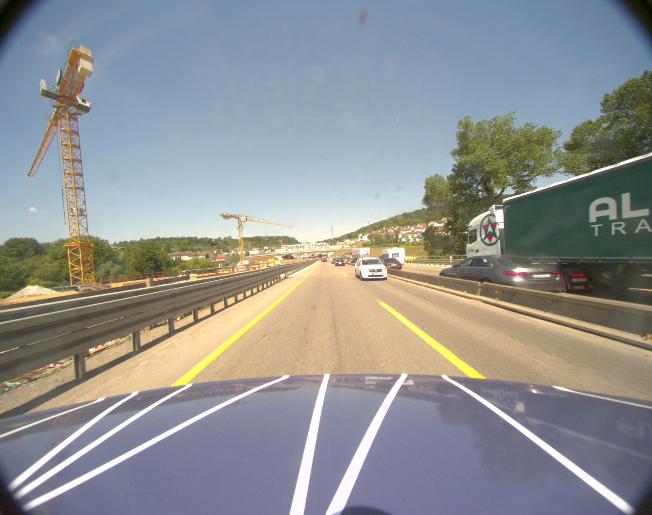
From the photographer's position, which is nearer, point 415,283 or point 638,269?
point 638,269

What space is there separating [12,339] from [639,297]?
14979 mm

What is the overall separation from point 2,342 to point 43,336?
1.17 ft

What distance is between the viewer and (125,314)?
155 inches

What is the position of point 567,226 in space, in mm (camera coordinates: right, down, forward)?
(8225, -1141, 7826)

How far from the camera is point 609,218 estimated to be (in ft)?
21.9

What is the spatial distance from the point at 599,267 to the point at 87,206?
64.4 meters

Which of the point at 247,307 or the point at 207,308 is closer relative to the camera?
the point at 207,308

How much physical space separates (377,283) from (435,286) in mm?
4394

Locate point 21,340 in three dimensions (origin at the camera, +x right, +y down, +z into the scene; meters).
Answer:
(-3.46, 0.91, 2.60)

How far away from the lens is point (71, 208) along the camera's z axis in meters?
40.3

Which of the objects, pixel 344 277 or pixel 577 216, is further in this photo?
pixel 344 277

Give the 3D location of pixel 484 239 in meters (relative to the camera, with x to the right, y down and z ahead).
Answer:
(8.33, -1.08, 12.16)

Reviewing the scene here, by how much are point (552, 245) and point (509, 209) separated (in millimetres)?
2582

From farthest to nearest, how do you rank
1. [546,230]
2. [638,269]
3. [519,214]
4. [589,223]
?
[519,214], [546,230], [589,223], [638,269]

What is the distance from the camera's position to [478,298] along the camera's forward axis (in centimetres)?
703

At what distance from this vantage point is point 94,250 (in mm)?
42735

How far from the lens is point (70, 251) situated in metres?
40.6

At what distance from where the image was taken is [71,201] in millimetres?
40630

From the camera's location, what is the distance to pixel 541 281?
20.3 feet

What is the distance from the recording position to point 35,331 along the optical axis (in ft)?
8.94

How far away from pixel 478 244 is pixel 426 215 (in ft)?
108

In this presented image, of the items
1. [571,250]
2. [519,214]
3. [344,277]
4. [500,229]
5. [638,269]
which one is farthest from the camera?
[344,277]
